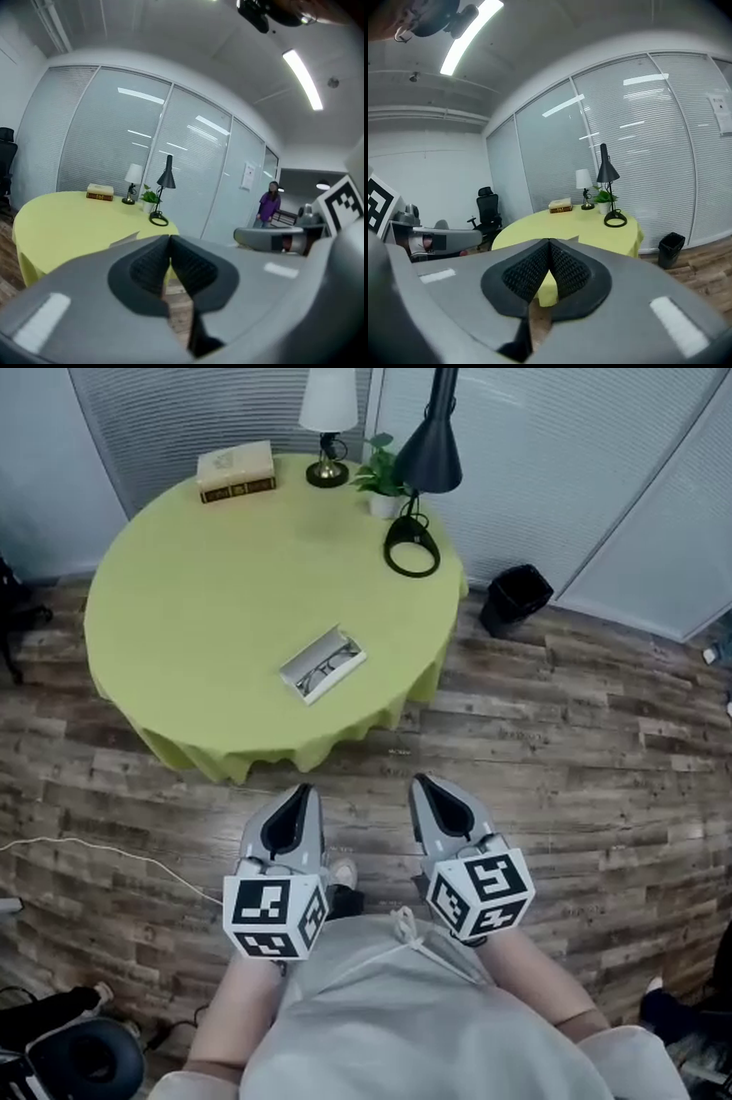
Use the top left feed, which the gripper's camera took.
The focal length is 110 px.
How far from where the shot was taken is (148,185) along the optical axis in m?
1.26

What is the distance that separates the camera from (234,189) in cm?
181.3

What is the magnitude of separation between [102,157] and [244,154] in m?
2.21

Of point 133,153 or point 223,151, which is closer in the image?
point 133,153

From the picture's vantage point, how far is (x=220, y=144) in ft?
5.28

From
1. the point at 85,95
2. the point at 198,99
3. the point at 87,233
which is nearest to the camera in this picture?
the point at 87,233

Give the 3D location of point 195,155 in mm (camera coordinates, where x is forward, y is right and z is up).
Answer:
(1458, 194, 365)

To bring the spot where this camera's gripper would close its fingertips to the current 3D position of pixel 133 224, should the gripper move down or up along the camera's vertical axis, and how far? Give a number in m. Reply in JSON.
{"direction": "down", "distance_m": 0.212}

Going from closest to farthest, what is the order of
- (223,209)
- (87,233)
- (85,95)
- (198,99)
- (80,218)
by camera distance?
(87,233), (80,218), (85,95), (198,99), (223,209)

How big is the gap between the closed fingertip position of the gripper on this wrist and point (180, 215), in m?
1.42

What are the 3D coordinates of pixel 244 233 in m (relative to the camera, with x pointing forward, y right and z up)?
(0.154, 0.101, -0.081)

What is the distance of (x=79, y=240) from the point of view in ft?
0.93

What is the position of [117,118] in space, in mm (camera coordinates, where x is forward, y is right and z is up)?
(1025, -745, 771)

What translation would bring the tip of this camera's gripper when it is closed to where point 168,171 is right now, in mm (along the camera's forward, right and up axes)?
(663, -92, 129)

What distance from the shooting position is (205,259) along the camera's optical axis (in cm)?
6.1

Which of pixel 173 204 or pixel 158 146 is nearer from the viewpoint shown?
pixel 158 146

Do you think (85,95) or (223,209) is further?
(223,209)

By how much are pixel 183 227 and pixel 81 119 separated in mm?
1989

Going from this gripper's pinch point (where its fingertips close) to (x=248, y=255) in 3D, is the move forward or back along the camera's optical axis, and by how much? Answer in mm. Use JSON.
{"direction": "back", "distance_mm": 52}

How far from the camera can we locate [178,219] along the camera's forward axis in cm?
146.2

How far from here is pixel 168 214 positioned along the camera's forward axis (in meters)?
1.40

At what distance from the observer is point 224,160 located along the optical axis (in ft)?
5.45

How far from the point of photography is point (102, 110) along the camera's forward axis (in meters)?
0.93

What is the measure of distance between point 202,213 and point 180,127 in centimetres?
126.9

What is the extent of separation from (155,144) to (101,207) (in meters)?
0.92

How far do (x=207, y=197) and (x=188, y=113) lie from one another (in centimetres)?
123.8

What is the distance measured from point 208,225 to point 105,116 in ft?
6.99
